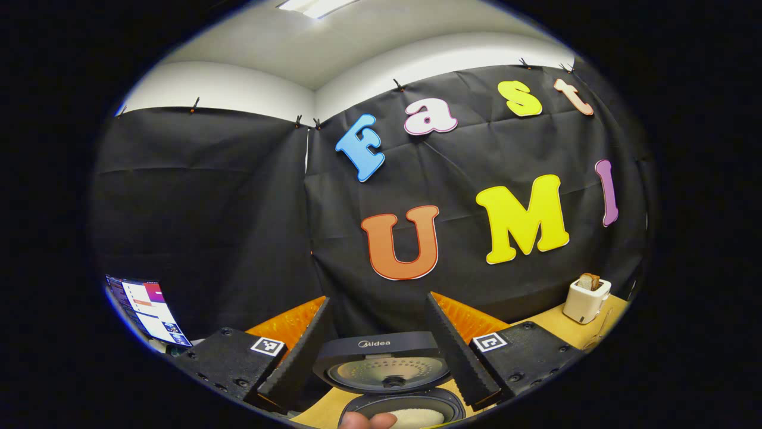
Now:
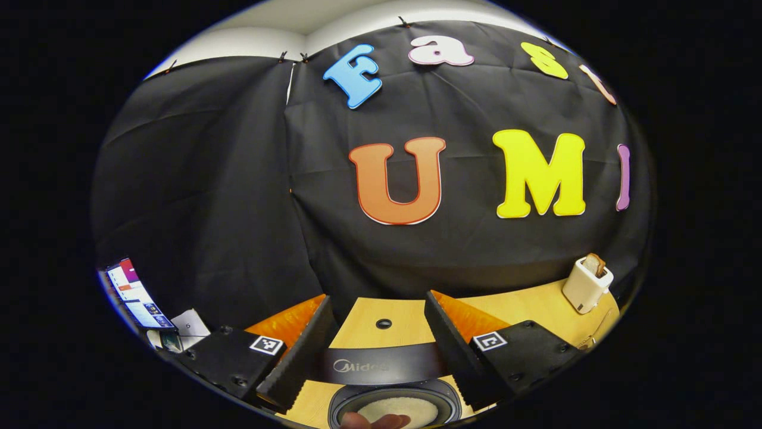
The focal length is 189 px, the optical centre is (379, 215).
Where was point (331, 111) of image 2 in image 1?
[344, 182]
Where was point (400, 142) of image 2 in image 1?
[402, 212]
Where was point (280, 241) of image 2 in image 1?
[301, 294]
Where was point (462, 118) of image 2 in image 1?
[450, 185]
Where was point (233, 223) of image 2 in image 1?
[260, 275]
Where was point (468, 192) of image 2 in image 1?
[460, 247]
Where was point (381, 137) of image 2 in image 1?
[386, 208]
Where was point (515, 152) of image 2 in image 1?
[496, 207]
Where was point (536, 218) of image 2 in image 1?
[522, 258]
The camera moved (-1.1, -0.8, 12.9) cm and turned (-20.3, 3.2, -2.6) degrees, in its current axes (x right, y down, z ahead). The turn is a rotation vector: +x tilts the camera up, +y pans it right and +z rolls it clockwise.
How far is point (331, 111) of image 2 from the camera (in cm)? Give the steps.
In image 1: (344, 182)
Lens distortion: too large to triangulate
Estimated depth: about 63.1 cm
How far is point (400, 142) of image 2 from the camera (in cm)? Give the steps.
In image 1: (402, 212)
Lens distortion: too large to triangulate
Estimated depth: about 55.7 cm
